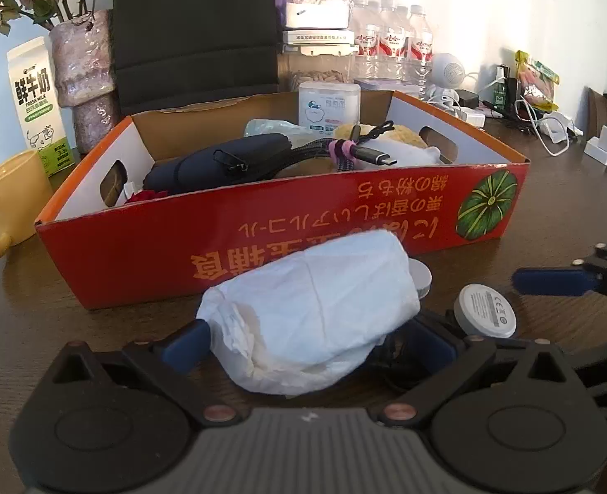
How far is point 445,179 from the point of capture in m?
0.168

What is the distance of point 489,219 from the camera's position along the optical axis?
0.204 m

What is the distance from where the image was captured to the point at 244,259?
0.172 metres

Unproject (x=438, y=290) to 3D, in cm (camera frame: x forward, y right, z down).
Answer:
(18.6, 8.8, 2.8)

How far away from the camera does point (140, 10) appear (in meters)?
0.313

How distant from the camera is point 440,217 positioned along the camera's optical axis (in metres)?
0.190

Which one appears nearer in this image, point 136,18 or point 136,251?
point 136,251

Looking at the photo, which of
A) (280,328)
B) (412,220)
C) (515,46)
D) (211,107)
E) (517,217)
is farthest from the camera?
(515,46)

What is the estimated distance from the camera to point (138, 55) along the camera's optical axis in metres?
0.357

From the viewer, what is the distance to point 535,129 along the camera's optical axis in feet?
1.368

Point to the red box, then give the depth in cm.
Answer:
(272, 240), 16.7 cm

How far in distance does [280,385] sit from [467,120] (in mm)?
560

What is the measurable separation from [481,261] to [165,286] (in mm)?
220

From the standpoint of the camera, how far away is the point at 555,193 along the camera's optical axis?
304 millimetres

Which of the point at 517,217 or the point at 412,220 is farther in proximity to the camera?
the point at 517,217

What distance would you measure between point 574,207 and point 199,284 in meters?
0.428

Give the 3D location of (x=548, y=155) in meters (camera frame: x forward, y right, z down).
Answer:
(0.418, 0.450, -0.169)

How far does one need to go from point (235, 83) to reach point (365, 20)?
0.925 ft
